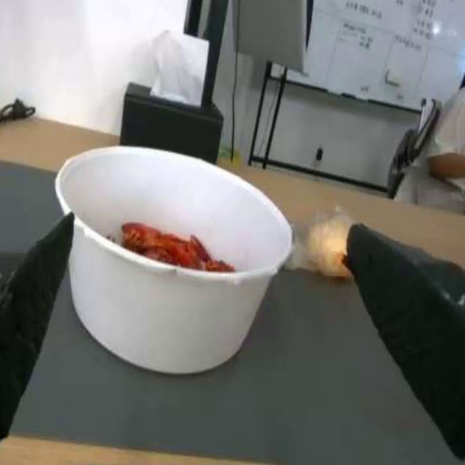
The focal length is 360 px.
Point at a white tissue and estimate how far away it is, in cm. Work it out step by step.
Location: (180, 53)
Opposite edges: (155, 63), (205, 71)
Span in the image = √((205 - 155)² + (71 - 63)²) = 51 px
Physical span ≈ 10.1 cm
Depth = focal length × physical span / span in the image = 360 × 10.1 / 51 = 71.3 cm
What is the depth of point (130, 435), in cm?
26.5
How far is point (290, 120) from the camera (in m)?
2.997
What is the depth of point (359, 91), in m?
2.788
